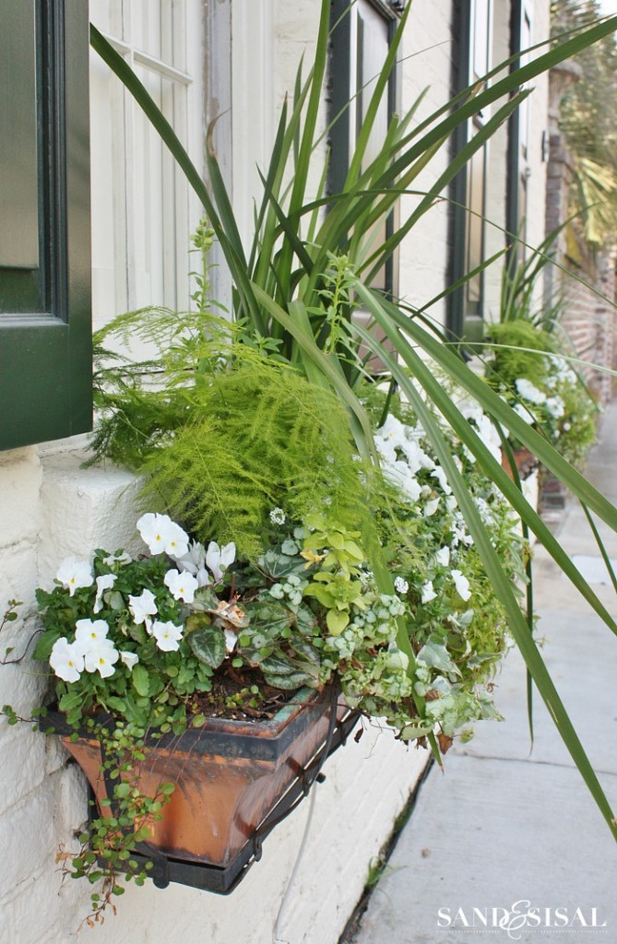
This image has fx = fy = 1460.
Find the distance between the window box planter at (224, 784) and the camera. Use meters.
1.54
